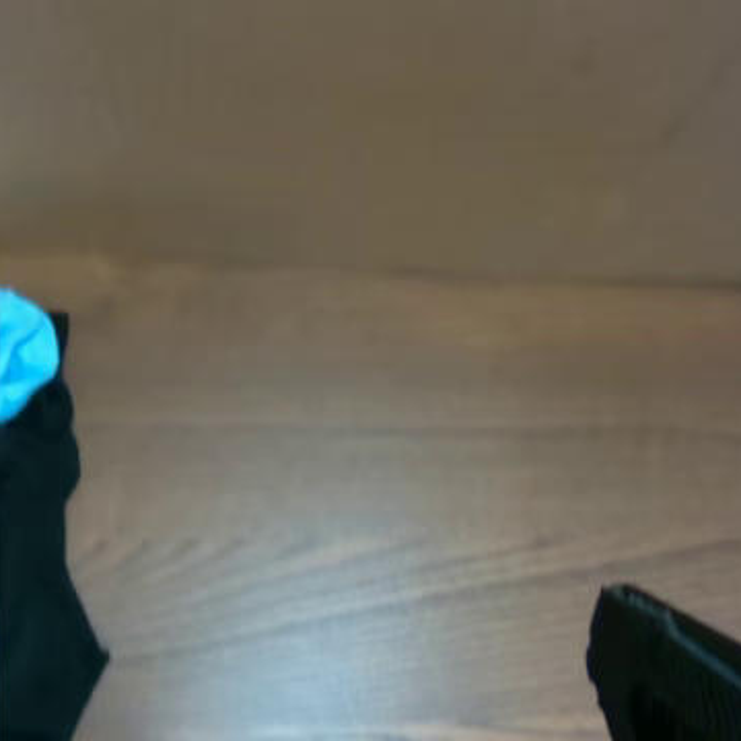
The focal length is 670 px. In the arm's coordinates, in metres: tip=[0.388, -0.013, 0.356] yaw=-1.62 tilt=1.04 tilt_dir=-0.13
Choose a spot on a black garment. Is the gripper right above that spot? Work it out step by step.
Black garment: at (52, 657)
Where the gripper would land: below the picture
Error right in the picture: about -0.081 m
Error up in the picture: about 0.048 m
Picture right, in the arm's axes = (cos(yaw), sin(yaw)) = (cos(-1.62), sin(-1.62)) = (-0.049, -0.999)
Picture up, in the arm's axes = (-sin(yaw), cos(yaw)) = (0.999, -0.049)
Move = error right * picture right + error up * picture up = -0.081 * (-0.049, -0.999) + 0.048 * (0.999, -0.049) = (0.052, 0.079) m
Target = tip + move = (0.388, -0.013) + (0.052, 0.079) = (0.440, 0.066) m
Distance to move = sqrt(0.052^2 + 0.079^2) = 0.095 m
Lined up (within 0.02 m)? 0.095 >= 0.02, so no
